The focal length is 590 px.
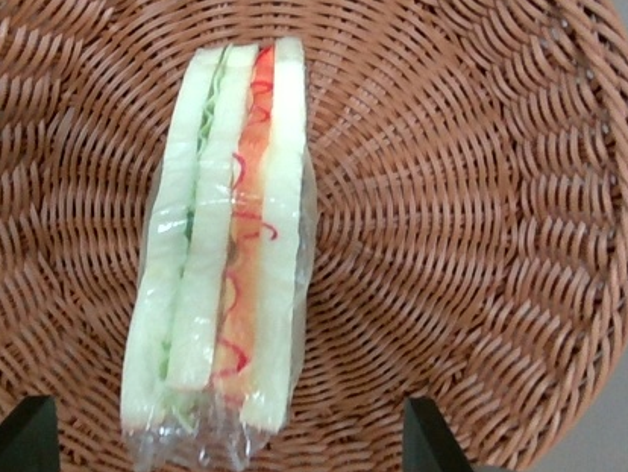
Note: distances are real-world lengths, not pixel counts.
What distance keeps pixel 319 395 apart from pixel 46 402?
16.8cm

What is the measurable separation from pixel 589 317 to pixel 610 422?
102mm

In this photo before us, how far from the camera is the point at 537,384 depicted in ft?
0.822

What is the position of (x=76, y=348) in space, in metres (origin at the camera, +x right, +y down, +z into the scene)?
(-0.114, 0.054, 0.278)

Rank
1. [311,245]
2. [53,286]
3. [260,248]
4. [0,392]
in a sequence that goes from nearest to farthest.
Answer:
[260,248], [311,245], [0,392], [53,286]

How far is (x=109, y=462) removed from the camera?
26.4 centimetres

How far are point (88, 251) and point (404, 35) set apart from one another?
0.173 m

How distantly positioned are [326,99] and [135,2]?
0.092 meters

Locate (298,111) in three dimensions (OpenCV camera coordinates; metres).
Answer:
(-0.006, -0.043, 0.201)

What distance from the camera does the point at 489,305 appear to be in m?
0.278

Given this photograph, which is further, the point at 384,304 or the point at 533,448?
the point at 384,304

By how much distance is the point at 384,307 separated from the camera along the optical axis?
279 mm

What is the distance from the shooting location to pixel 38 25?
226 mm

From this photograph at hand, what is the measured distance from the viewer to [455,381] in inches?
11.15

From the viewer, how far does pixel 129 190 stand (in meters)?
0.262

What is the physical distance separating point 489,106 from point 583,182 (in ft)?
0.167

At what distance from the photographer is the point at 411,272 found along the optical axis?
0.274m

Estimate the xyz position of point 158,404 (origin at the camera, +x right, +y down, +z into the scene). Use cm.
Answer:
(-4.5, 4.8, 16.7)

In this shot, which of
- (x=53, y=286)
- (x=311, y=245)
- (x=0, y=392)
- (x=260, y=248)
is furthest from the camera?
(x=53, y=286)

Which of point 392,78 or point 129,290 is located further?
point 129,290

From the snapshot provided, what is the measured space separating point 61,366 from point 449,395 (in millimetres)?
181

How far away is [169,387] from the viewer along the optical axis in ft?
0.551

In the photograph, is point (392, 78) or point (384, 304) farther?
point (384, 304)
